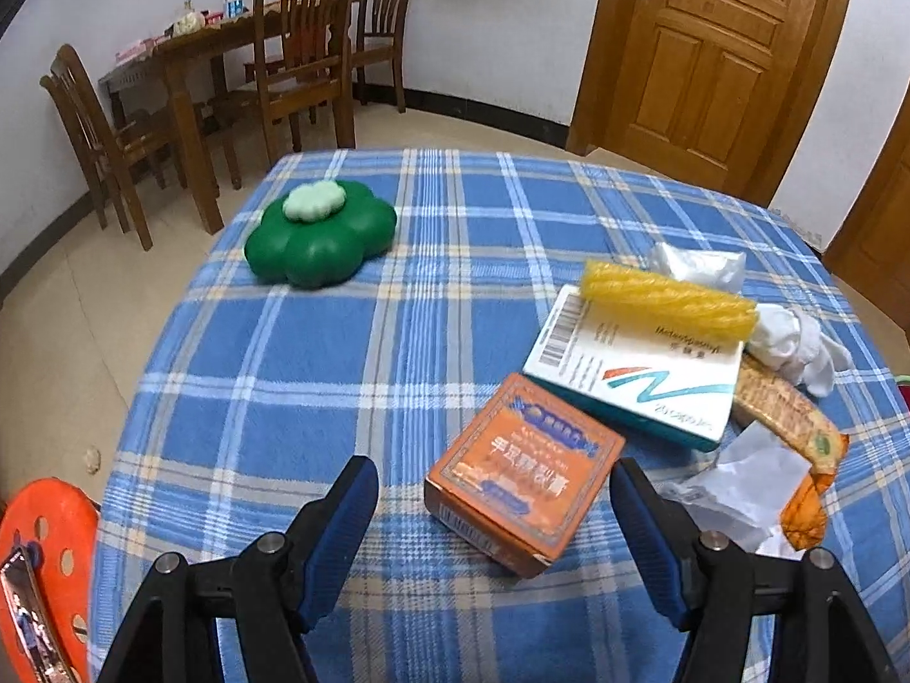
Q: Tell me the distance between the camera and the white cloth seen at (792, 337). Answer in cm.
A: 17.0 cm
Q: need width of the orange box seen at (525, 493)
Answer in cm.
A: 4.4 cm
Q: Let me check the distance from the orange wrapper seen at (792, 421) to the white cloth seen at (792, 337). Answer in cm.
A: 4.6 cm
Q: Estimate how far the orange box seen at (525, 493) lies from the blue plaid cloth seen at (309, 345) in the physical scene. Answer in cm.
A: 13.3 cm
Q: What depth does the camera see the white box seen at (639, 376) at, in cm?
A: 15.3 cm
